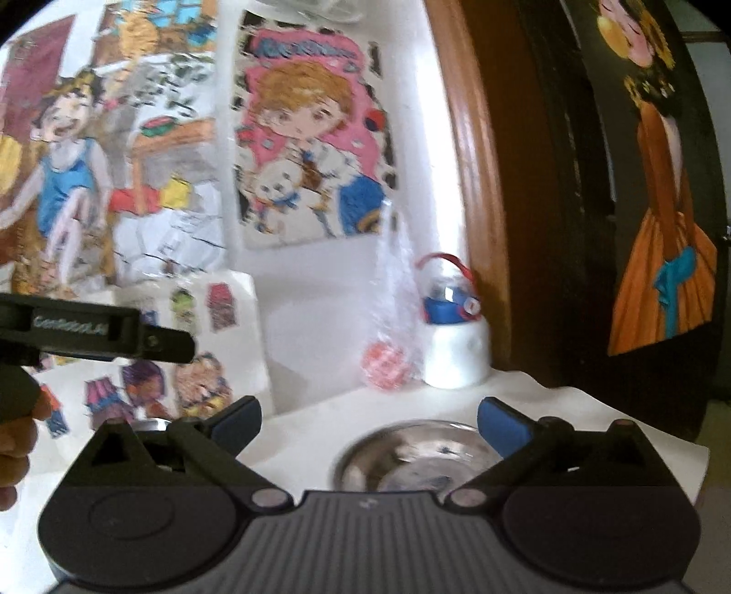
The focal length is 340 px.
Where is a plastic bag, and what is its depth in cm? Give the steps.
Position in the image: (392, 357)
Endpoints: (391, 389), (393, 206)
Size in pixels = √((393 - 391)² + (389 - 206)²) = 183 px
Real size ≈ 26.8 cm
Depth = focal length × real size / size in pixels = 340 × 26.8 / 183 = 49.8 cm
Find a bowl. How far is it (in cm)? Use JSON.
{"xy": [437, 456], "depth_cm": 33.0}
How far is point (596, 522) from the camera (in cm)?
4.1
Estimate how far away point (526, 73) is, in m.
0.474
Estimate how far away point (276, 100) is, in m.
0.417
